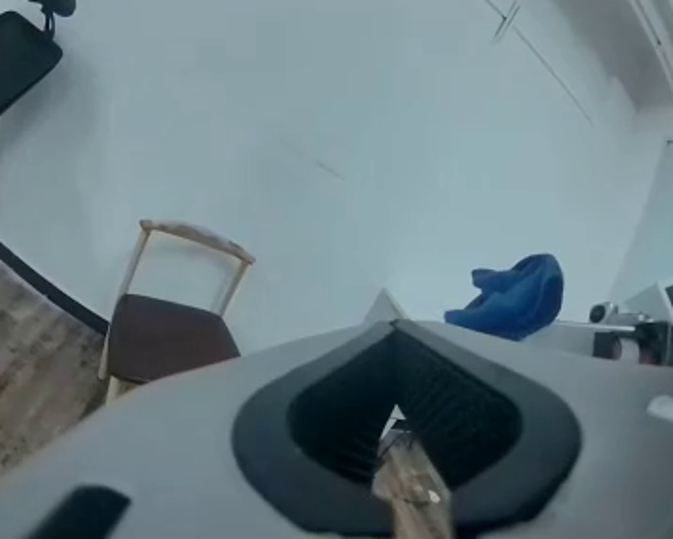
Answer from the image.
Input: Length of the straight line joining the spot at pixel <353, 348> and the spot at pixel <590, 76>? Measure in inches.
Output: 80.9in
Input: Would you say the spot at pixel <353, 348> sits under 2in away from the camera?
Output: No
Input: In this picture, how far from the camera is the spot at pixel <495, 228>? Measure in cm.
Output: 126.0cm
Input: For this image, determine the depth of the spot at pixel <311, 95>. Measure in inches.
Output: 35.6in
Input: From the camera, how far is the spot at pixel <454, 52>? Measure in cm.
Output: 89.2cm
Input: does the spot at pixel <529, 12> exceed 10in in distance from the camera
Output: Yes
